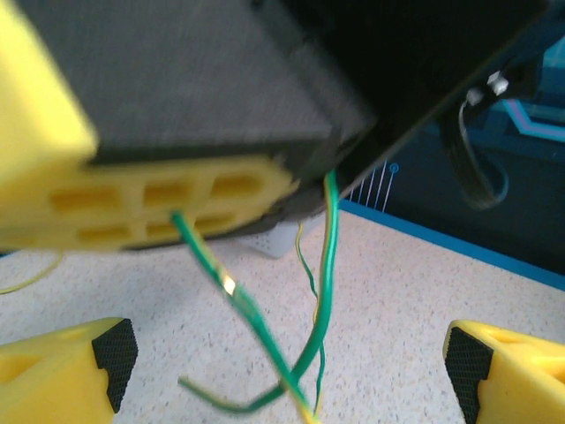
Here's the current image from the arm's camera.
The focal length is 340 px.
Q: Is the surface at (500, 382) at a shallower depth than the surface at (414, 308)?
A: yes
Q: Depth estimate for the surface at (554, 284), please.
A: The camera is 522 mm from the surface at (554, 284).
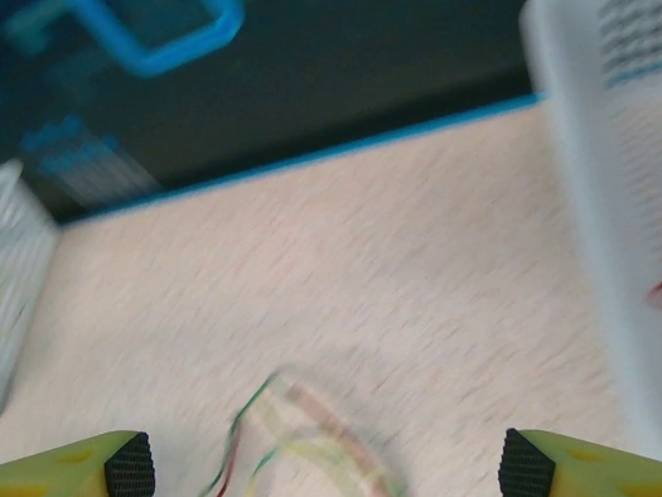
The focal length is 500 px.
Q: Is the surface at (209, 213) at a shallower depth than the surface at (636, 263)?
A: no
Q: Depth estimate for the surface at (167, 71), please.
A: The camera is 481 mm from the surface at (167, 71).
